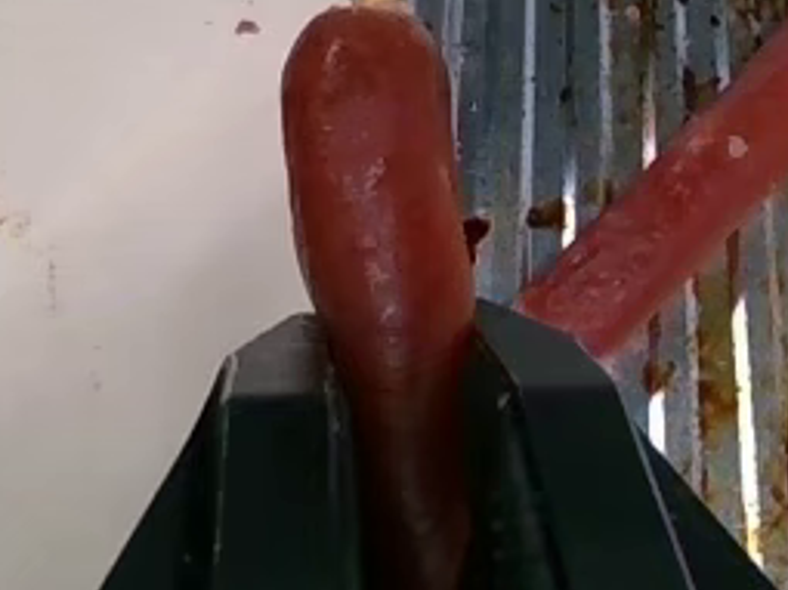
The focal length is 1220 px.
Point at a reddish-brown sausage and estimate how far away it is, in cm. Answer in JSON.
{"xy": [369, 134], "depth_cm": 8.7}
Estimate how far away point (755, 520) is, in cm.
16.2
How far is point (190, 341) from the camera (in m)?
0.178
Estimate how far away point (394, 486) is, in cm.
8.3
